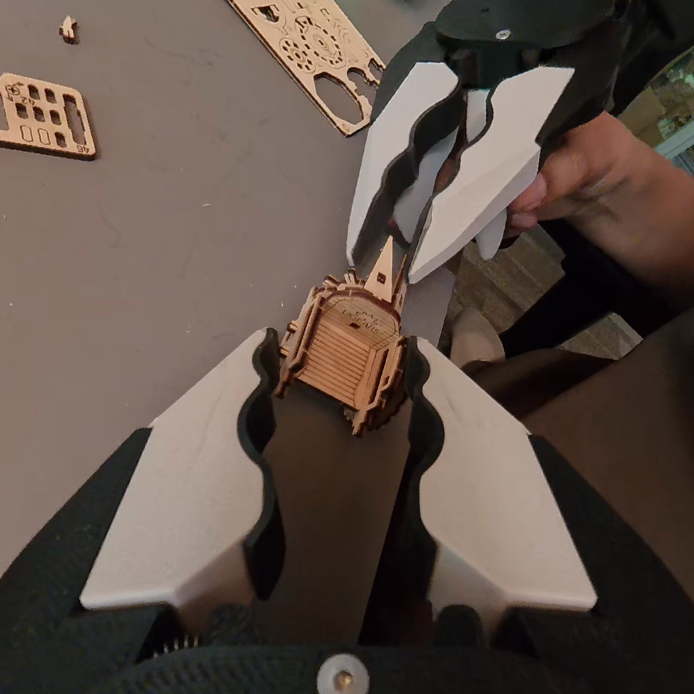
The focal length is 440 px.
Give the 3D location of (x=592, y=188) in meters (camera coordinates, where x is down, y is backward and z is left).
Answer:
(-0.085, -0.252, -0.136)

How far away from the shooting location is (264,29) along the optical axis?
244mm

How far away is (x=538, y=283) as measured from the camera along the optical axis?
1.964 meters

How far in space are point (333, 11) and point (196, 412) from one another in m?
0.298

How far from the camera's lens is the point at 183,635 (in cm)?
6.1

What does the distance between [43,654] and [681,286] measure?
391 millimetres

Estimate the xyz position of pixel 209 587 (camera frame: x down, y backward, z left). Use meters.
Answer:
(0.035, -0.062, 0.020)

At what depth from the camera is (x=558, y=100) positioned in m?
0.169

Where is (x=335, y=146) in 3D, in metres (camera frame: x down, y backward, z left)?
(-0.104, -0.244, 0.006)

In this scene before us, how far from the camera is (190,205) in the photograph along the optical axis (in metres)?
0.175

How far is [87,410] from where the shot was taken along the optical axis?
0.124 meters

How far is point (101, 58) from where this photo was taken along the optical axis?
0.181 m

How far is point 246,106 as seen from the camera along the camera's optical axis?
0.217 m

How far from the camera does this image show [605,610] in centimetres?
5.8
